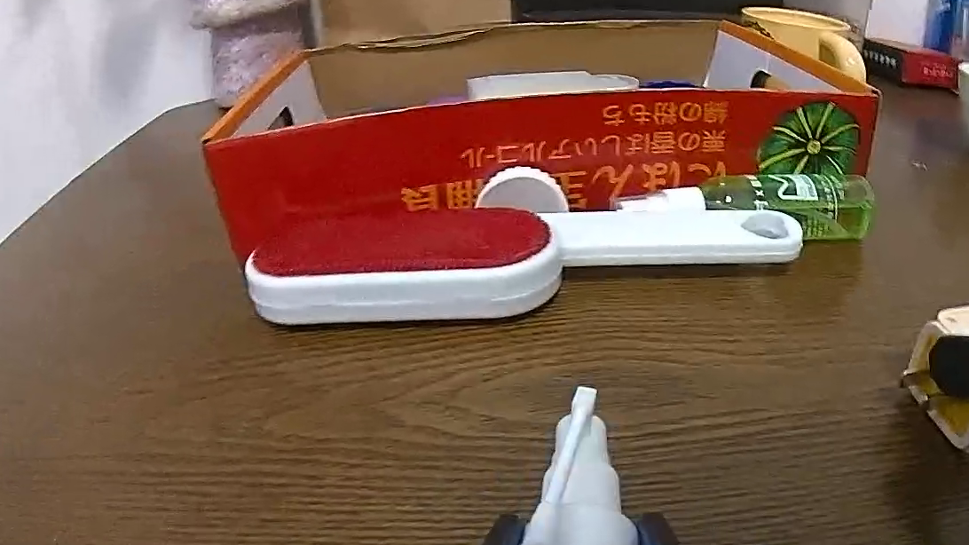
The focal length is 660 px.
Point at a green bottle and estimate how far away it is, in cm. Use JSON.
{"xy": [830, 206], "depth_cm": 29.6}
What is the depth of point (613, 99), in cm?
27.6
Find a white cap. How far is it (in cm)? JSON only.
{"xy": [672, 198], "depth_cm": 29.0}
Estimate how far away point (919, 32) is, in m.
0.681
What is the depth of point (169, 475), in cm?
19.3
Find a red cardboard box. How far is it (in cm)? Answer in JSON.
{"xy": [342, 130], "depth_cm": 26.2}
